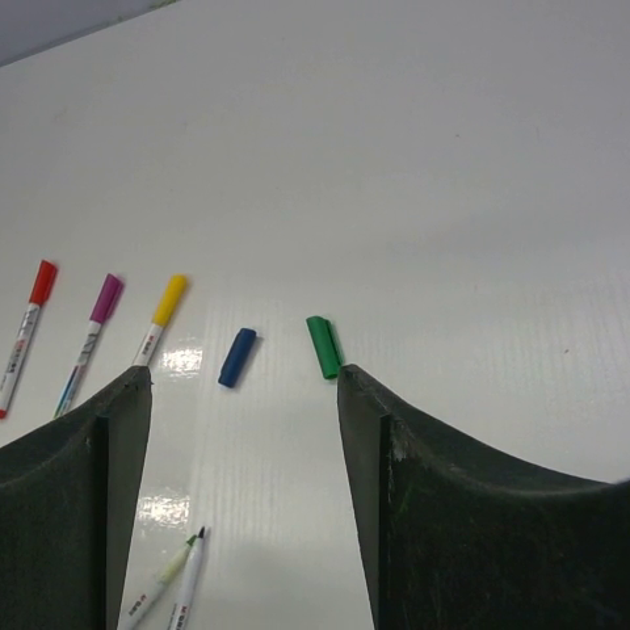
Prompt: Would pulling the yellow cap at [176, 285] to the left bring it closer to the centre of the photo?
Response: no

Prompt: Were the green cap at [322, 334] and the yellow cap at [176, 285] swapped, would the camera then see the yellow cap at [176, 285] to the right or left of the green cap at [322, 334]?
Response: right

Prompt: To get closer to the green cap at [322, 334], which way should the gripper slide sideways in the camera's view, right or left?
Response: right

